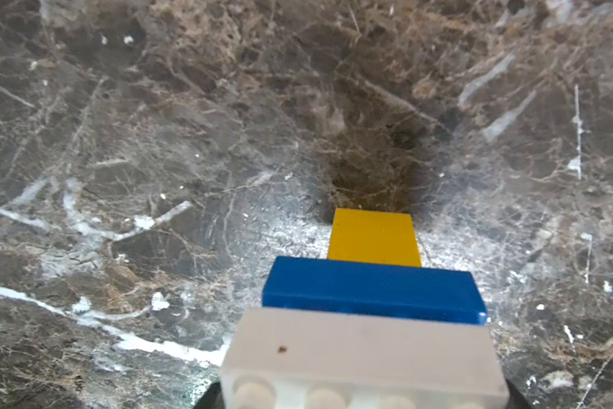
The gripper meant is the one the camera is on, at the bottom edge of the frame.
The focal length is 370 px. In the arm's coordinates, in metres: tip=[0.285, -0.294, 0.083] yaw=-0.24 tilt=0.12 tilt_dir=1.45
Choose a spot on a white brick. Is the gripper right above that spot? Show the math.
White brick: at (365, 367)
Going straight down, the gripper lands at: (358, 403)
Gap right in the image ≈ 0.002 m
Gap up in the image ≈ 0.019 m
Image right, in the arm's axes = (cos(yaw), sin(yaw)) = (cos(-0.24), sin(-0.24)) = (0.971, -0.238)
Image up, in the arm's axes = (-sin(yaw), cos(yaw)) = (0.238, 0.971)
Move = gap right × image right + gap up × image up = 0.002 × (0.971, -0.238) + 0.019 × (0.238, 0.971) = (0.006, 0.018) m
Goal = tip + move = (0.285, -0.294) + (0.006, 0.018) = (0.291, -0.276) m
Distance to move = √(0.006² + 0.018²) = 0.019 m
Lined up (within 0.02 m)? 0.019 < 0.02, so yes
